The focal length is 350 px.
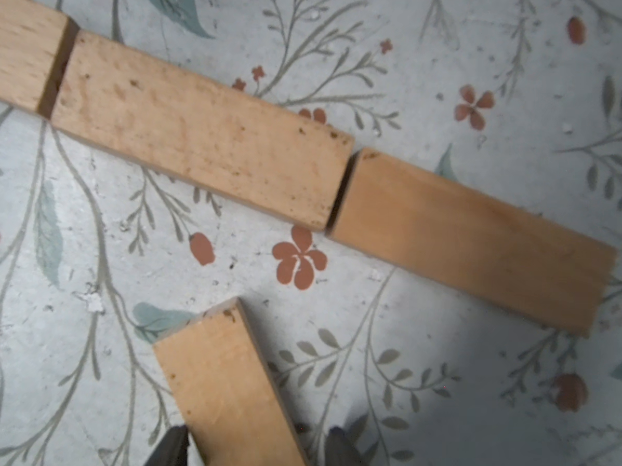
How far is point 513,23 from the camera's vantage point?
120 mm

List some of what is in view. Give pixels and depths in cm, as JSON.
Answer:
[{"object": "angled tan block", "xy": [225, 374], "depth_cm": 8.8}]

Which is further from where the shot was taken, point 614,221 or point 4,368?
point 614,221

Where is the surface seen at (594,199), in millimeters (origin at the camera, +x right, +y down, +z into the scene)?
(86, -9, 123)

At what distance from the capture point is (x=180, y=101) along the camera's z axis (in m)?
0.087

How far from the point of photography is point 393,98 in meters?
0.113

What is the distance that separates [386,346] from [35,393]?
0.106 meters

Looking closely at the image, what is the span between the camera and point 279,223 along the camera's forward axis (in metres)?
0.105

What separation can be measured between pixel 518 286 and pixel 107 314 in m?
0.117

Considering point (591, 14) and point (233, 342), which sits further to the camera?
point (591, 14)

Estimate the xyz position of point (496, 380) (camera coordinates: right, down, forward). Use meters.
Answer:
(0.056, 0.043, 0.116)

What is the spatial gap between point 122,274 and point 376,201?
0.075 m

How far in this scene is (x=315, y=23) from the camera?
0.109 meters

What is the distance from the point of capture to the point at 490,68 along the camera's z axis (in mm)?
118

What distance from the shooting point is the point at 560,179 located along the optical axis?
122mm

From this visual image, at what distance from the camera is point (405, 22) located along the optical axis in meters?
0.114

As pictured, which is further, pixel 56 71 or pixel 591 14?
pixel 591 14
